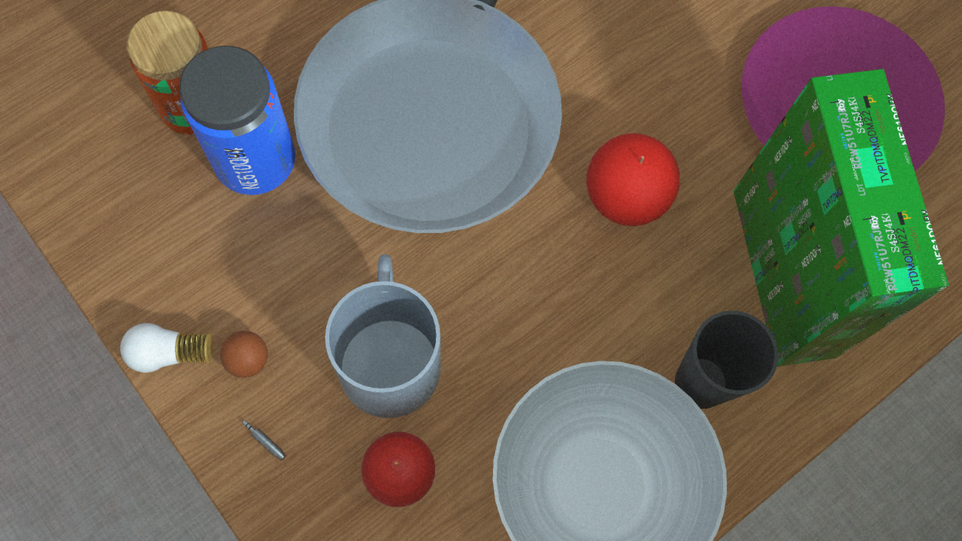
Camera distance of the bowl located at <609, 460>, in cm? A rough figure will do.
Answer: 88cm
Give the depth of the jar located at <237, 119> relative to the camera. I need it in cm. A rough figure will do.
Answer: 81cm
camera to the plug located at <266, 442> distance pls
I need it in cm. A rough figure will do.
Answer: 87cm
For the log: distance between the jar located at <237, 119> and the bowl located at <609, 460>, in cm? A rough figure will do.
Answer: 41cm
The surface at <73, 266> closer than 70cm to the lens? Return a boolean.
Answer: false
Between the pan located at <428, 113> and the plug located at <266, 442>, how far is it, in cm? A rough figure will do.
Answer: 33cm
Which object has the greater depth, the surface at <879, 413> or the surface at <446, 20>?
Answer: the surface at <879, 413>
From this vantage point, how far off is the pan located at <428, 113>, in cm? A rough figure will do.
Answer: 98cm
